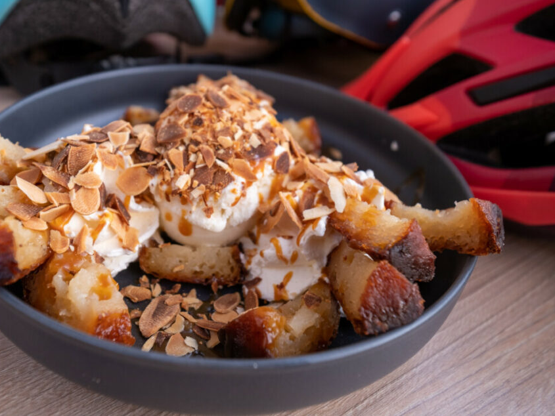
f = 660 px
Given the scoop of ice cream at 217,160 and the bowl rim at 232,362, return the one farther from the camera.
the scoop of ice cream
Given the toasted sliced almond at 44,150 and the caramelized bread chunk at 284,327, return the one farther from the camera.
the toasted sliced almond
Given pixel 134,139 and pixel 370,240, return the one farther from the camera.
pixel 134,139
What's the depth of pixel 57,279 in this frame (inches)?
9.7 inches
